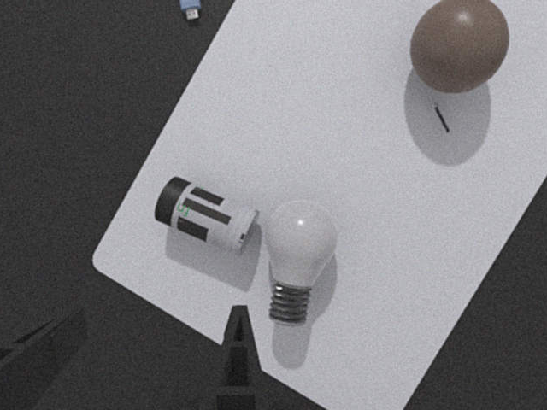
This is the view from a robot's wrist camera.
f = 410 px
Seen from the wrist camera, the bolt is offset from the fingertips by 14.9 cm to the right.
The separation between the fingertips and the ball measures 20.7 cm.
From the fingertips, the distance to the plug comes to 22.6 cm.
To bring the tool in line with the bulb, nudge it right.
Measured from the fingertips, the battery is 11.3 cm away.
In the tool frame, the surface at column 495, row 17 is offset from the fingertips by 16.1 cm to the right, 12.6 cm up and 10.5 cm forward.
